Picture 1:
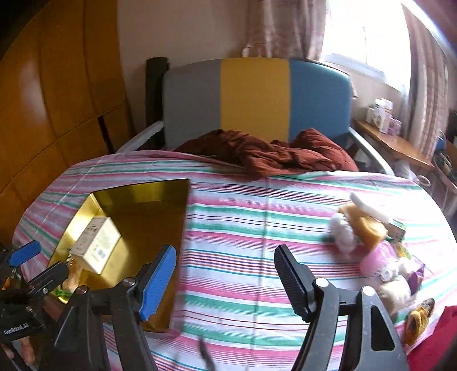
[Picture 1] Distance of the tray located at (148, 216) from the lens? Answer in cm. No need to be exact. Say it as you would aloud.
thirty-five centimetres

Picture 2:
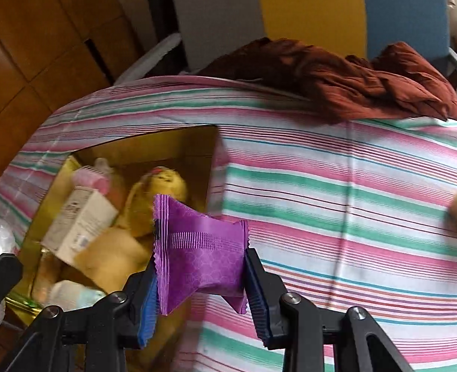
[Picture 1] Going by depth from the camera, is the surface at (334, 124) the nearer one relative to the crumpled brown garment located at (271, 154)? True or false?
false

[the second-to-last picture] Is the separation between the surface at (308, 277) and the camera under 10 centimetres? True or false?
true

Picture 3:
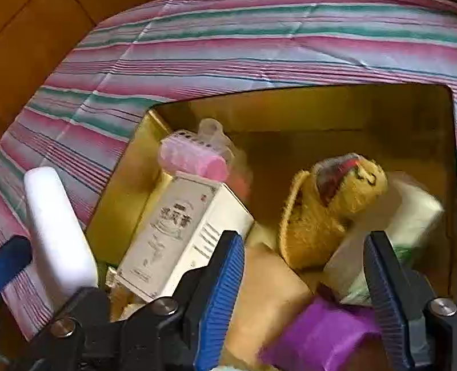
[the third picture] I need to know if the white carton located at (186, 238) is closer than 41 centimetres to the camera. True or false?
true

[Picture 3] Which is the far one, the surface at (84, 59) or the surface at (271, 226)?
the surface at (84, 59)

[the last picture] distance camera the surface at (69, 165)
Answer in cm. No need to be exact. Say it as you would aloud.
forty-seven centimetres

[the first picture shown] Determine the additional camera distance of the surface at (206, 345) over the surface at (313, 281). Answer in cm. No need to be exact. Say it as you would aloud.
nine centimetres

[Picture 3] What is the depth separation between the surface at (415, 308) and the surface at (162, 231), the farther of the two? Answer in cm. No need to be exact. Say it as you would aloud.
seventeen centimetres

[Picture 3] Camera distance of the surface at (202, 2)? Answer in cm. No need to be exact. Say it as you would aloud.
fifty-four centimetres

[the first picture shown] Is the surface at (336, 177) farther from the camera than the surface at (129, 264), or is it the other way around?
the surface at (336, 177)

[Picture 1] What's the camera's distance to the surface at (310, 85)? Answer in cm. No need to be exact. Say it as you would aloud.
seventy-two centimetres

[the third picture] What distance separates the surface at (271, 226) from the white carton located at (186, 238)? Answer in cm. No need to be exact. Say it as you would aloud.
seven centimetres

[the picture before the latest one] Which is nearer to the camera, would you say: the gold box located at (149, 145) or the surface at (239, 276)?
the surface at (239, 276)

